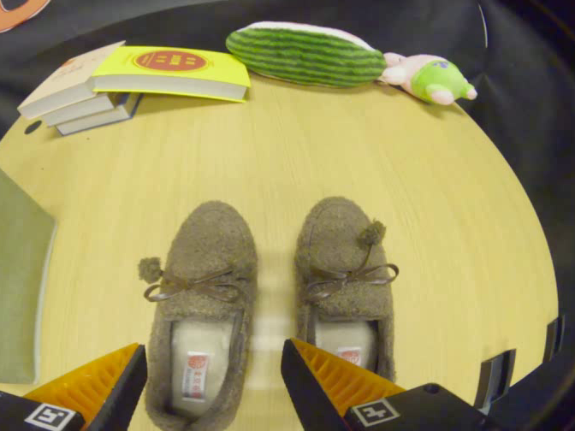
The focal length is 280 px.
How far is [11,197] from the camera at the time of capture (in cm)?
20.5

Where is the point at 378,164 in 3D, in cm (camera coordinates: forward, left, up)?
(36.1, -12.5, 7.9)

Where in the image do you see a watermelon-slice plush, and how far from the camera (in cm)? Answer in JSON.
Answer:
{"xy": [306, 55], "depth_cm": 41.6}

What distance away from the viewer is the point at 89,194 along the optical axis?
331 millimetres

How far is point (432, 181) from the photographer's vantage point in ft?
1.156

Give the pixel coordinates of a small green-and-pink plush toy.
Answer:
[431,79]

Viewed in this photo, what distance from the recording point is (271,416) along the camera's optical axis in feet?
0.659

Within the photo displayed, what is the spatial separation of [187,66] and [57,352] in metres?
0.548

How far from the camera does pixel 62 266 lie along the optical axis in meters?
0.268

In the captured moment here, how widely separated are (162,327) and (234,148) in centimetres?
28.1

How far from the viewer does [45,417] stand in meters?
0.037

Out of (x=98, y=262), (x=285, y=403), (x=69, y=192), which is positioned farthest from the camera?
(x=69, y=192)

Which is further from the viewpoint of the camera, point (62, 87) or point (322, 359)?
point (62, 87)

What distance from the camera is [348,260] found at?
217mm

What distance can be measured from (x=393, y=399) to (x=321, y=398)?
29mm

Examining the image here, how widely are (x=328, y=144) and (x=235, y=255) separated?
0.236m

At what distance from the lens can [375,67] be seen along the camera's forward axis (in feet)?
1.465

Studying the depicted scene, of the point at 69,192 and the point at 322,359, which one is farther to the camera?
the point at 69,192

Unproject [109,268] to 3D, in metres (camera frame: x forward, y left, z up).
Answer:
(0.272, 0.203, -0.068)
